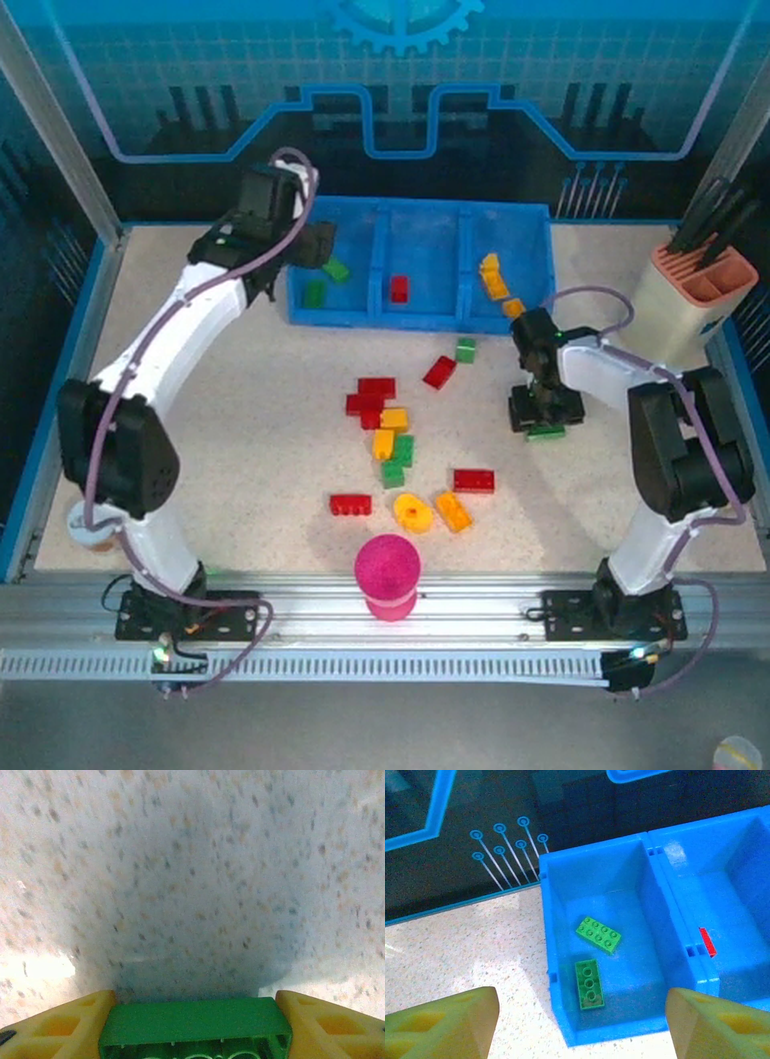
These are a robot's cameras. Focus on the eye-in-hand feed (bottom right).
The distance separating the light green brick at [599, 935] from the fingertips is 26.3 centimetres.
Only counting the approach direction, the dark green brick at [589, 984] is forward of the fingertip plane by 18.1 centimetres.
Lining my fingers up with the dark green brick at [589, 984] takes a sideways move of 1.3 centimetres to the right.
